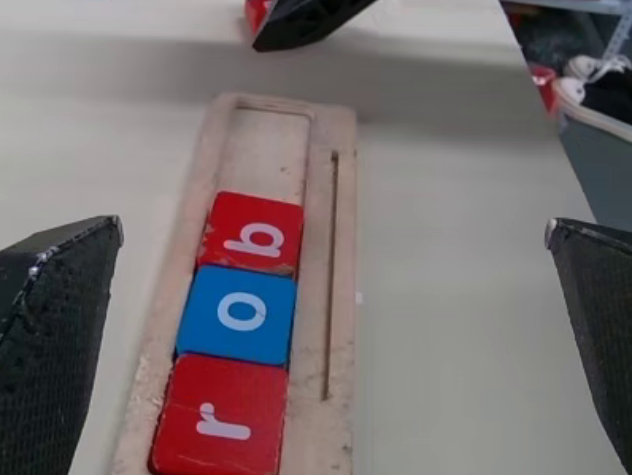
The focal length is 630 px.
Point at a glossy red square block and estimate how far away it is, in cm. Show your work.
Location: (223, 413)
Edges: (161, 412), (281, 431)
Span in pixels = √((281 − 161)² + (431 − 412)²) = 121 px
Physical span ≈ 3.1 cm
Distance from the camera = focal length × physical span ÷ span in pixels = 630 × 3.1 ÷ 121 = 16.1 cm
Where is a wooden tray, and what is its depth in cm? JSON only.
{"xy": [275, 148], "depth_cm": 24.6}
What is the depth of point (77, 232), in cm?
8.8
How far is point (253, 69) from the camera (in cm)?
28.9
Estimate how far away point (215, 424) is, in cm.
15.8
